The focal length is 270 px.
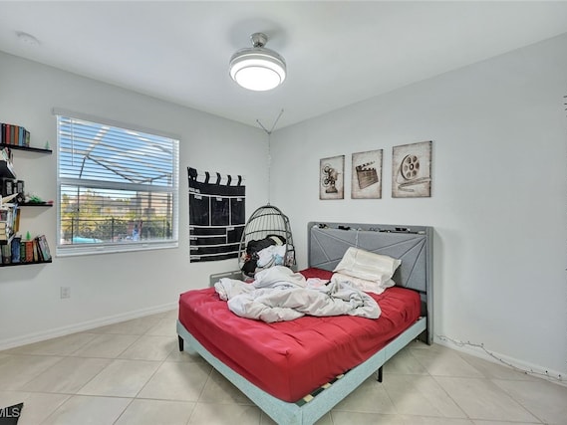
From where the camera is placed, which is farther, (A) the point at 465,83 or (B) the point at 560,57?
(A) the point at 465,83

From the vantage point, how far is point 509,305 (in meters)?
2.38

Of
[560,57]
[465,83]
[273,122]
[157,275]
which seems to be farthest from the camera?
[273,122]

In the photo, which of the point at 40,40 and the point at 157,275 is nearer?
the point at 40,40

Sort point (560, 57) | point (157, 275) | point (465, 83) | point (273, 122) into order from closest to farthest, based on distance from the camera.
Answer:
1. point (560, 57)
2. point (465, 83)
3. point (157, 275)
4. point (273, 122)

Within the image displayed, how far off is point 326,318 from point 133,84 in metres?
3.11

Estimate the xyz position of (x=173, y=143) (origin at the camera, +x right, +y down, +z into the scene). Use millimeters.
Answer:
(-1462, -910, 3452)

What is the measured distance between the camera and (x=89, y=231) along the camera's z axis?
2.79 meters

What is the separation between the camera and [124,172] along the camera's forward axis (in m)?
3.03

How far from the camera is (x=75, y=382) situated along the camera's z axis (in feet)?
6.20

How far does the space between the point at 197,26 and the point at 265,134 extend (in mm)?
2580

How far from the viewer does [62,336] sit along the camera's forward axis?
8.37 feet

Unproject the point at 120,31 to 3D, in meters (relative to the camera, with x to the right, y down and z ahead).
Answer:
(-1.29, -1.43, 2.03)

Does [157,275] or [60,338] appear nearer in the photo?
[60,338]

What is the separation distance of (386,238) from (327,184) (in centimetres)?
112

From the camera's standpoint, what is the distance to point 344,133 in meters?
3.57

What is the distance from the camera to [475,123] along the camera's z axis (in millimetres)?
2564

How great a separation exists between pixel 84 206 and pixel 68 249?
1.54ft

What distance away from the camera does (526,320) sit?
7.55ft

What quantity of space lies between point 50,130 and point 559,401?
4.75 metres

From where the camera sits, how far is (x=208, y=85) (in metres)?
2.90

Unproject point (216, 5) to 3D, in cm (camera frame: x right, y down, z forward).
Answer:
(-46, -142, 180)

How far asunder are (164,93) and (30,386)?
2990 mm
